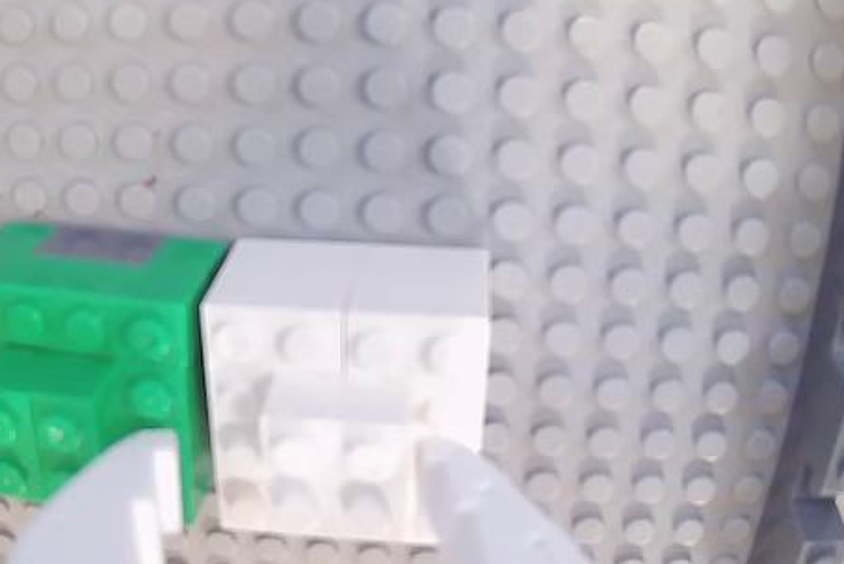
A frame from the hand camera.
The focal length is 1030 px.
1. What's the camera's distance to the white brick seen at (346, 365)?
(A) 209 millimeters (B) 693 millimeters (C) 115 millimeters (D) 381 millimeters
C
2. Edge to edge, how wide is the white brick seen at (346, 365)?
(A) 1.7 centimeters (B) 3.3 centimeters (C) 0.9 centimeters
B
